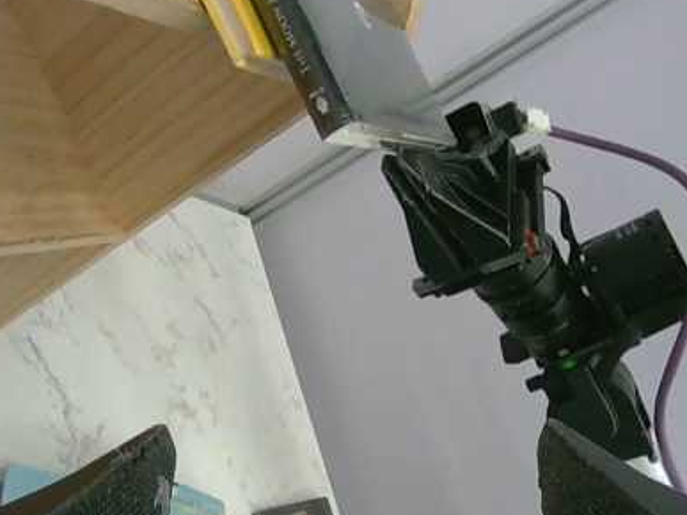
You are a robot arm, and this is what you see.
### What's the along-axis gap between the gripper tips and the barcoded black book @ (352, 63)? In cm, please.
20.2

### what's the forward distance to the yellow book @ (252, 45) from the fingertips along the tool axis
In cm, please.
18.3

### Is the yellow book @ (252, 45) to the gripper's left or to its right?
left

